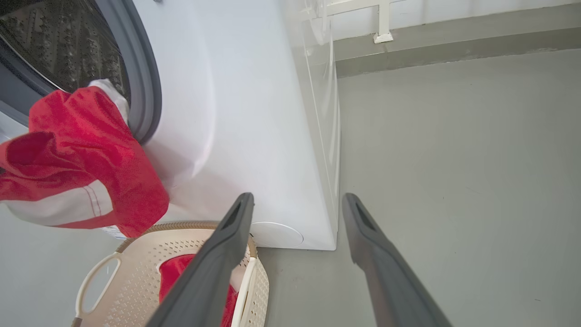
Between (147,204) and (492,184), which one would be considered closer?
(147,204)

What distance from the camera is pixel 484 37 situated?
0.72 metres

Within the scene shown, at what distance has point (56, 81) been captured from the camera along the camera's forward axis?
0.36 metres

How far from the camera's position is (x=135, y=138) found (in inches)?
11.32

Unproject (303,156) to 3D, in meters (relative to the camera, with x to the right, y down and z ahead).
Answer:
(0.016, -0.006, 0.249)

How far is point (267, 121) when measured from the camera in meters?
0.22

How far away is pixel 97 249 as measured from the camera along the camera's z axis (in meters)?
0.60

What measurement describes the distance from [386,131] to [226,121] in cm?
53.5

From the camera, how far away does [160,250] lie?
17.41 inches

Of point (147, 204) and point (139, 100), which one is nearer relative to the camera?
point (139, 100)

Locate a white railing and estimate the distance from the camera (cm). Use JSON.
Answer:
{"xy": [381, 17], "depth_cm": 83.1}

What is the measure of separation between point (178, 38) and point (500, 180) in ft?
2.04

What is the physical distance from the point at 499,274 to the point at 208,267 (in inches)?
19.25

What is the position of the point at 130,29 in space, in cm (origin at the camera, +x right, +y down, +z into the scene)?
(-13.9, -11.6, 18.9)

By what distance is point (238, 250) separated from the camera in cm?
8.3

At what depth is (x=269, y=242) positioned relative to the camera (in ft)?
1.45

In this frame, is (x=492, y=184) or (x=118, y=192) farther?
(x=492, y=184)
